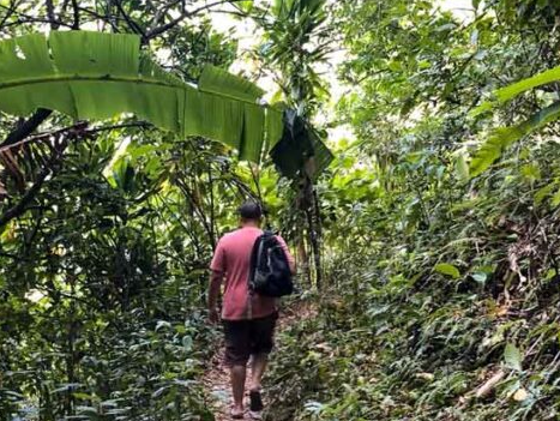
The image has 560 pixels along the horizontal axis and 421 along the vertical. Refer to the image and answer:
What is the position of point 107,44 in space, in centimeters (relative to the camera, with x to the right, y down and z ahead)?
(-81, -76, 336)

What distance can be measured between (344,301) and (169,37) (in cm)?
352

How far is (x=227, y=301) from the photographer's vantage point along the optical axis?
257 inches

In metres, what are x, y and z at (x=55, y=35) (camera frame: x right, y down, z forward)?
(-1.01, -0.78, 3.25)

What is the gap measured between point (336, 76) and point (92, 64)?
29.3ft

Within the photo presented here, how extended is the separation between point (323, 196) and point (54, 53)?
7262 mm

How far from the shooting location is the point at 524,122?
2.79 metres

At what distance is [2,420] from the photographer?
16.3 ft

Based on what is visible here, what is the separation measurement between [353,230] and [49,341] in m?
4.73

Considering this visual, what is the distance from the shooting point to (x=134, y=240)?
8.27 meters

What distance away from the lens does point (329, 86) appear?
10.7 m

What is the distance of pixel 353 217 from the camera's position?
9630mm

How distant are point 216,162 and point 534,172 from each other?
4.79 meters

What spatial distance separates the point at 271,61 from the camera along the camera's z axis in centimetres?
990

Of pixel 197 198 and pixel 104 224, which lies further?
pixel 197 198

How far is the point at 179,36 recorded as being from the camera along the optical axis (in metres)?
7.70

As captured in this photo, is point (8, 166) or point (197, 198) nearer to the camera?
point (8, 166)

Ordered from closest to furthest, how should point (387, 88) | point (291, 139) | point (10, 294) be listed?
point (291, 139)
point (10, 294)
point (387, 88)

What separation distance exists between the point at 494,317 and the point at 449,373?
548 millimetres

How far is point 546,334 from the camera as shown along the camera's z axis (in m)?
4.38

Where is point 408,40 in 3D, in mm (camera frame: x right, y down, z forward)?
(1455, -1921, 8347)

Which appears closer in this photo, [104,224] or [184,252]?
[104,224]

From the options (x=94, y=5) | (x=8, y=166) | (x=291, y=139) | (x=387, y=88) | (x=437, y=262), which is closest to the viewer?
(x=8, y=166)
